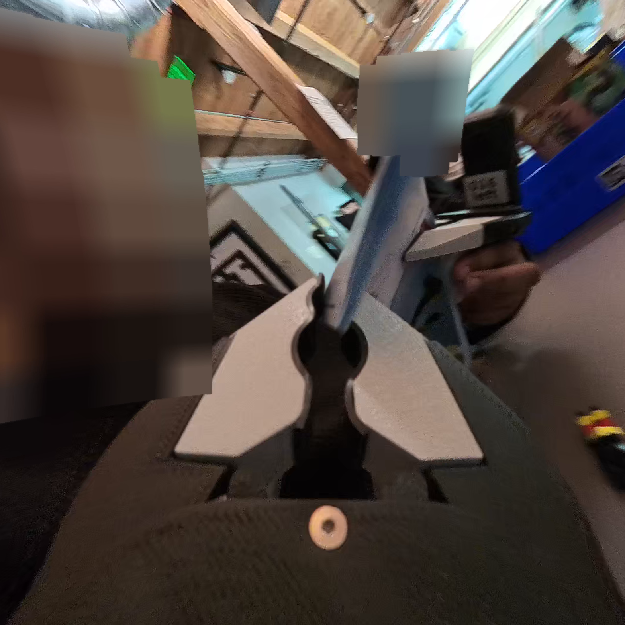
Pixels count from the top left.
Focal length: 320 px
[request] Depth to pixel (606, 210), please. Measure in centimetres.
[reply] ~41.6 centimetres
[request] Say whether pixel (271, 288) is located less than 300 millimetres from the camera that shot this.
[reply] no
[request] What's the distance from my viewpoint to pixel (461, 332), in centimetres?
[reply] ~25.4 centimetres
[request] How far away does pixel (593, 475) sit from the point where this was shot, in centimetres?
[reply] ~17.9 centimetres
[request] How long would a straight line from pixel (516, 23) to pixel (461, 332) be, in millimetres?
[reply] ~6902 millimetres
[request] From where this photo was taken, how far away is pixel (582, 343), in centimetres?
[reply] ~26.4 centimetres
